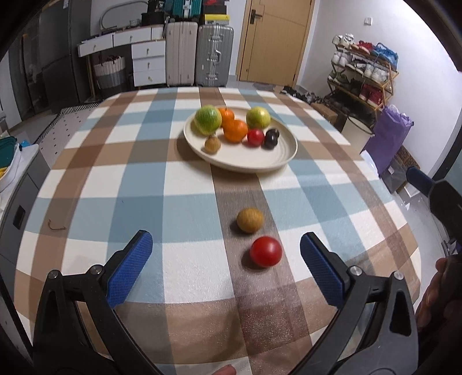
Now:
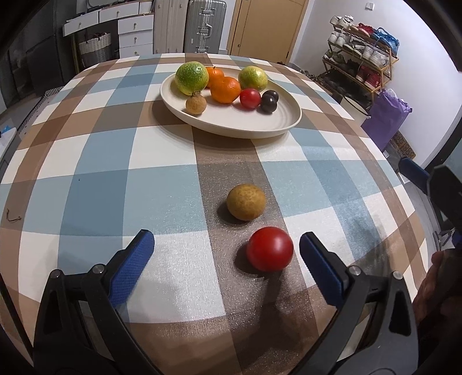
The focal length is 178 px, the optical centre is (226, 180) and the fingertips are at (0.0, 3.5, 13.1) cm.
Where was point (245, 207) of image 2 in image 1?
[249, 223]
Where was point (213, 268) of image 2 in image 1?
[227, 265]
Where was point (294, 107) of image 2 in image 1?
[292, 142]
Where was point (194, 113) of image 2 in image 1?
[211, 152]
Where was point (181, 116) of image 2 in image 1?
[201, 155]
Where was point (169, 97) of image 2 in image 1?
[190, 137]
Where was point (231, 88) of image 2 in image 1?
[240, 129]
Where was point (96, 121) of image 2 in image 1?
[130, 153]
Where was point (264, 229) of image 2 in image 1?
[262, 238]
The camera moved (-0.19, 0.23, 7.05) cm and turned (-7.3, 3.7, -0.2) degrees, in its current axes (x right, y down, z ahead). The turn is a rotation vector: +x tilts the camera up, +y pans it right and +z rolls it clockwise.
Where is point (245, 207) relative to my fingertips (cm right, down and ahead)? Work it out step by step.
Match in image 1: (249, 223)
Lens distortion: small
Corrected for the turn = (249, 223) rotated by (7.3, -3.7, 0.2) degrees = (237, 199)
Disparity in x = 237 - 245 = -8 px, too small to triangulate
Estimated depth ≈ 14.2 cm
Right of the camera = (x - centre x) * depth / focal length = (245 - 226) * 14.2 / 178 = 1.5 cm
Down from the camera = (y - centre y) * depth / focal length = (207 - 180) * 14.2 / 178 = 2.2 cm
From the fingertips = (right, down, depth) - fingertips = (1.5, 2.2, 14.2) - (0.0, 3.5, 13.1) = (1.5, -1.3, 1.1) cm
Between the fingers? maybe
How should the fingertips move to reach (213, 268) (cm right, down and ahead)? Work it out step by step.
Match in image 1: (227, 265)
Lens distortion: small
Corrected for the turn = (227, 265) rotated by (7.3, -3.7, 0.2) degrees = (215, 239)
Disparity in y = 239 - 268 = -29 px
Pixels from centre = 239 - 180 = 59 px
Depth = (focal length * move down - pixels from centre * move ahead) / disparity = (178 * 0.23 - 59 * 7.05) / (-29) = (40.94 - 415.95) / (-29) = -375.01 / (-29) = 12.9 cm
Right of the camera ≈ -1.0 cm
Down from the camera ≈ 7.0 cm
From the fingertips = (right, down, depth) - fingertips = (-1.0, 7.0, 12.9) - (0.0, 3.5, 13.1) = (-1.0, 3.5, -0.2) cm
Between the fingers? no
